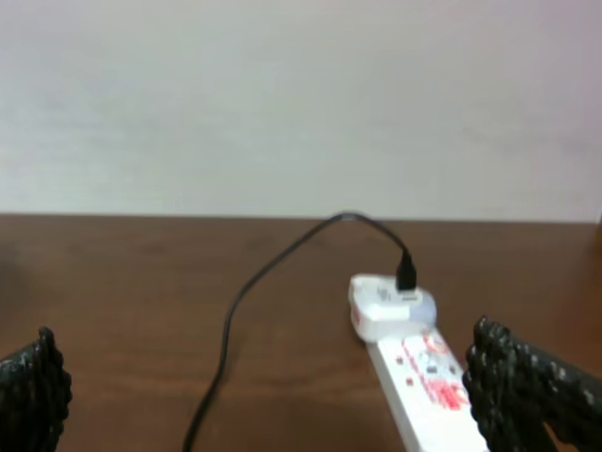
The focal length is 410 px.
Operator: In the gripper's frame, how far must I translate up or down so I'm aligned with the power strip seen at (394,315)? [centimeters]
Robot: 14.3 down
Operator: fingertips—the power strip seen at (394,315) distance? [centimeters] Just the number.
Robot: 28.0
